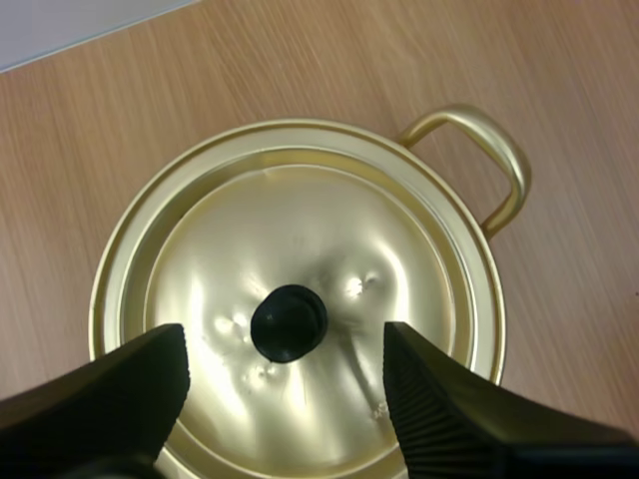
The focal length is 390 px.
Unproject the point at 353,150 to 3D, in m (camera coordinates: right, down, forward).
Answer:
(0.011, -0.037, 0.163)

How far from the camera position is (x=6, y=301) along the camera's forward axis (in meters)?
0.239

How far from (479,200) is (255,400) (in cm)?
16.3

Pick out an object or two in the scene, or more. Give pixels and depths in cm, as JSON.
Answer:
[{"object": "black knob", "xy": [289, 324], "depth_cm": 13.9}, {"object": "pot lid", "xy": [299, 225], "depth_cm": 17.0}]

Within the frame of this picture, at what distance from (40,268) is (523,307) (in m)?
0.292

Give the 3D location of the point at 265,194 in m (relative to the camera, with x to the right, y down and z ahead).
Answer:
(-0.027, -0.020, 0.171)

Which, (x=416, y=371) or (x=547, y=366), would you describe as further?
(x=547, y=366)

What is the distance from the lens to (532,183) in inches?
8.86

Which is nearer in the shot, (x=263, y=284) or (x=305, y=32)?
(x=263, y=284)

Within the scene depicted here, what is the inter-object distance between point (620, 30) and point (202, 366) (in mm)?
294

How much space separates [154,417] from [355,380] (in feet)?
0.260

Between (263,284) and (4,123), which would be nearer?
(263,284)

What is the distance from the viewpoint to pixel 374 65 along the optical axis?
0.235 metres

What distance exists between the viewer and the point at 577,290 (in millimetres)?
219

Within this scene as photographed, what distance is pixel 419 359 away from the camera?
0.091m

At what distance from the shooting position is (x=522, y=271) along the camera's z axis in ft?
0.728

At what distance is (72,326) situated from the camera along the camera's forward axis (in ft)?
0.771

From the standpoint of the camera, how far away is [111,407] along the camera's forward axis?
3.32 inches
